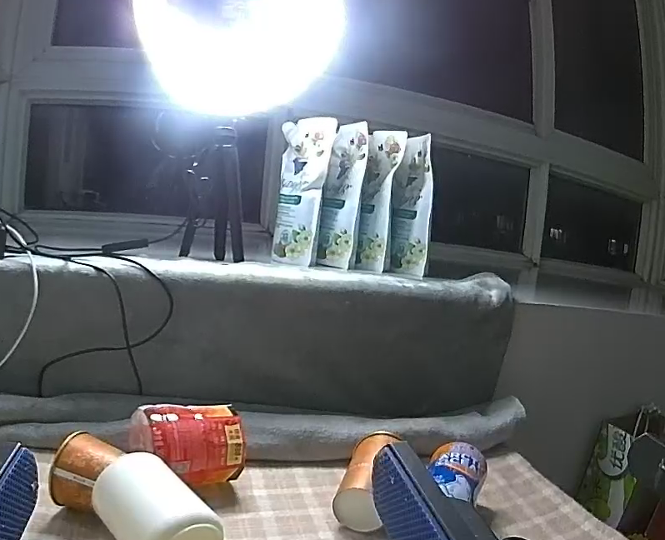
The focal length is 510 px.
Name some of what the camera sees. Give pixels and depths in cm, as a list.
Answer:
- white cup [160, 528]: 29.5 cm

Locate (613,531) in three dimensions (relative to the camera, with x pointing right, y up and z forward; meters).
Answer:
(0.316, -0.255, 0.433)

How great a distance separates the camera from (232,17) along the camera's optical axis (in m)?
0.619

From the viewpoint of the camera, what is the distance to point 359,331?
59.9 cm

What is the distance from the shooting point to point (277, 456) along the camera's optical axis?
1.725 feet

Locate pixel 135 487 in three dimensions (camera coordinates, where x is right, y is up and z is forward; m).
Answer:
(-0.138, -0.159, 0.330)

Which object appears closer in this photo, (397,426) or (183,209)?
(397,426)

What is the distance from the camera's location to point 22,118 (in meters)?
1.069

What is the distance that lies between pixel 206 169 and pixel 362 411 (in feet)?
1.152

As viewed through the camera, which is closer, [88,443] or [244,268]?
[88,443]

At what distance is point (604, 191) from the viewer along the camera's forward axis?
1.723m

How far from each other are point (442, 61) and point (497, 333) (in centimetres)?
105.6

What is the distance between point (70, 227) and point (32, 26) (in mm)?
541

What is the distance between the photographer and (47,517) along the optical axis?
346 mm

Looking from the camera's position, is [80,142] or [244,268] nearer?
[244,268]

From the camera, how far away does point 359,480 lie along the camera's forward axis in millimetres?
426

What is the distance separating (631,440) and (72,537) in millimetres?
811

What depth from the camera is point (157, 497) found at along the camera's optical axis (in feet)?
1.046
